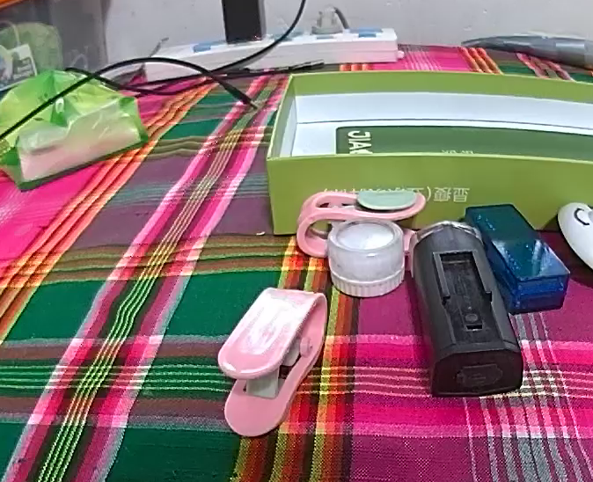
Input: Tell me the distance between the camera and the spot at pixel <12, 63>. (in m) A rough figure will do. Answer in a sentence.
Output: Looking through the camera, the spot at pixel <12, 63> is about 0.60 m away.
Input: closest to cam between the spot at pixel <70, 367> and the spot at pixel <230, 429>? Answer in a sentence.
Output: Between the spot at pixel <70, 367> and the spot at pixel <230, 429>, the one that comes first in depth is the spot at pixel <230, 429>.
Input: Please tell me the depth of the spot at pixel <117, 178> as seen from the camera. (in m) A rough figure will do. Answer in a sentence.
Output: The distance between the lens and the spot at pixel <117, 178> is 0.32 m.
Input: What distance is there between the spot at pixel <75, 235> and the spot at pixel <70, 367>, in m? A rough figure will do. Answer in a sentence.
Output: The spot at pixel <75, 235> and the spot at pixel <70, 367> sit about 0.10 m from each other.
Input: Who's closer to the camera, the spot at pixel <75, 235> or the spot at pixel <150, 98>? Answer in a sentence.
Output: Between the spot at pixel <75, 235> and the spot at pixel <150, 98>, the lens is nearest to the spot at pixel <75, 235>.
